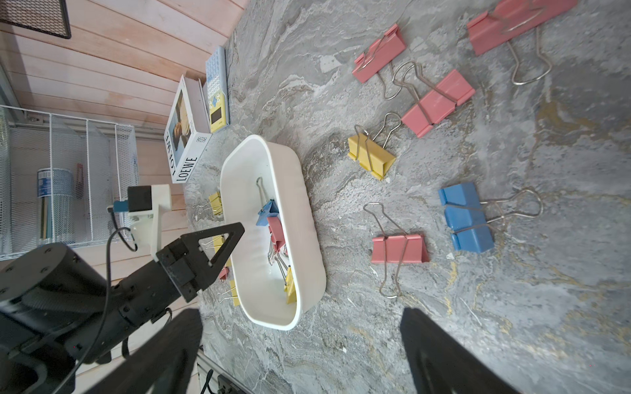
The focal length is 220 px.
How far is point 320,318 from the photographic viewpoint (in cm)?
32.0

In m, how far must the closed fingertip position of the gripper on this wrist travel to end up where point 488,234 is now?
0.165

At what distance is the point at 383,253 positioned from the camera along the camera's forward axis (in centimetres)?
22.9

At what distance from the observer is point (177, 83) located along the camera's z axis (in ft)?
2.054

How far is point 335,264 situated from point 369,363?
4.46 inches

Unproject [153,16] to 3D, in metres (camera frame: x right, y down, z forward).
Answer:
(-0.301, -0.336, 0.446)

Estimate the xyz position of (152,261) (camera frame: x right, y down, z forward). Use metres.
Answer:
(-0.177, 0.074, 0.261)

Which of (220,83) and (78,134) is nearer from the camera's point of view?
(220,83)

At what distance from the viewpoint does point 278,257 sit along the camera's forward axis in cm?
38.0

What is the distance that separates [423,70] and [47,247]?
0.381 metres

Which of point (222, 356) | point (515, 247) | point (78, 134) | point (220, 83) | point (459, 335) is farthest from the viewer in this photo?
point (78, 134)

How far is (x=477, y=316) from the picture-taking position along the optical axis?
186mm

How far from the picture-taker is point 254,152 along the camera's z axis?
0.354 metres

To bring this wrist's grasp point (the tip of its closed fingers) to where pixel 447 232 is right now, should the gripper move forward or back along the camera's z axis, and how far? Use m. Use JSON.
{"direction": "forward", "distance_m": 0.104}

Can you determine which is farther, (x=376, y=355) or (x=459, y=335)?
(x=376, y=355)

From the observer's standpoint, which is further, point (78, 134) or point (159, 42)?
point (78, 134)

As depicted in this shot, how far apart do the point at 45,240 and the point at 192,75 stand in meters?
0.531

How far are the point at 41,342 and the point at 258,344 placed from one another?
329mm

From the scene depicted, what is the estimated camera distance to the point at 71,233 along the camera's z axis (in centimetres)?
57.5

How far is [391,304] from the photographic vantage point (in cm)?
24.0

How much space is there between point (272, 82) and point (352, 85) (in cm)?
16.2

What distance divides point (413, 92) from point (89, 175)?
76.9cm

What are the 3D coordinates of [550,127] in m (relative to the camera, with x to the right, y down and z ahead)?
(0.171, -0.043, 0.151)

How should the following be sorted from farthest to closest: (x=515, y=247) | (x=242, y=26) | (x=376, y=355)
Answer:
(x=242, y=26) → (x=376, y=355) → (x=515, y=247)

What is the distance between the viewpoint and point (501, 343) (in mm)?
176

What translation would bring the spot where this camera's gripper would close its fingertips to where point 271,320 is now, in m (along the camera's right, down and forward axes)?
(-0.043, 0.112, 0.208)

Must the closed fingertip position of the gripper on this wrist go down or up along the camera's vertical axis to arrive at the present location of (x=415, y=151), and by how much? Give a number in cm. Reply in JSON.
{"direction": "up", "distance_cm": 9.0}
